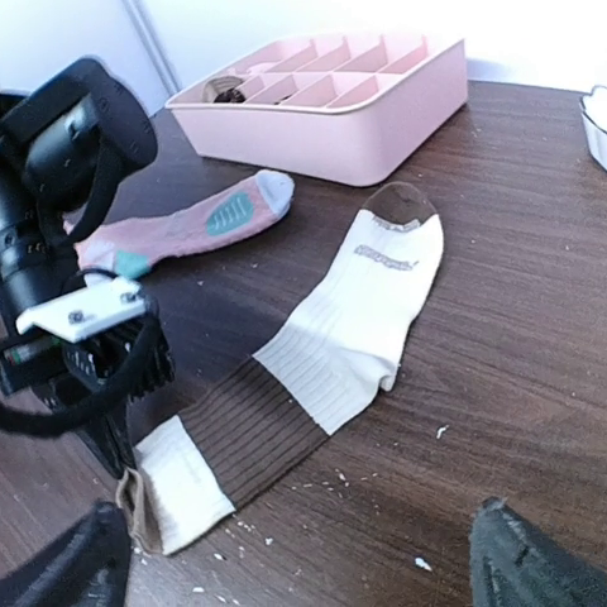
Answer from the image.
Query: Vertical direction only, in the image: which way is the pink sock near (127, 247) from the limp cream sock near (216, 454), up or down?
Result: up
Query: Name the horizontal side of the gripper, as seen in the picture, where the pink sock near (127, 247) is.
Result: left
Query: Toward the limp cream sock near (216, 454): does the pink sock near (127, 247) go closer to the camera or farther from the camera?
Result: closer
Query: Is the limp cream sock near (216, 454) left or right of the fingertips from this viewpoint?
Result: left
